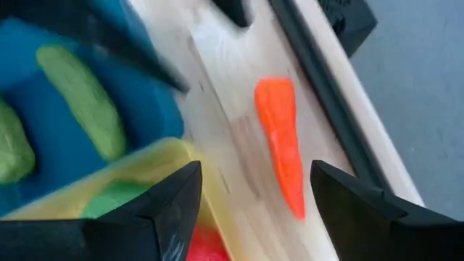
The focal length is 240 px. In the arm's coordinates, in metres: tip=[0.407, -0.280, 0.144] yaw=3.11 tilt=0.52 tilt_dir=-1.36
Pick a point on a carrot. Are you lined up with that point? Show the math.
Carrot: pixel (282, 159)
Where the gripper would land: (262, 168)
Error right in the image ≈ 0.020 m
Error up in the image ≈ 0.009 m
Image right, in the arm's axes = (cos(yaw), sin(yaw)) = (cos(3.11), sin(3.11)) = (-1.000, 0.032)
Image up, in the arm's axes = (-sin(yaw), cos(yaw)) = (-0.032, -1.000)
Move = error right × image right + error up × image up = 0.020 × (-1.000, 0.032) + 0.009 × (-0.032, -1.000) = (-0.020, -0.008) m
New position = tip + move = (0.407, -0.280) + (-0.020, -0.008) = (0.387, -0.288) m
Distance to move = √((-0.020)² + (-0.008)²) = 0.022 m
Lined up (within 0.02 m)? 0.022 ≥ 0.02, so no
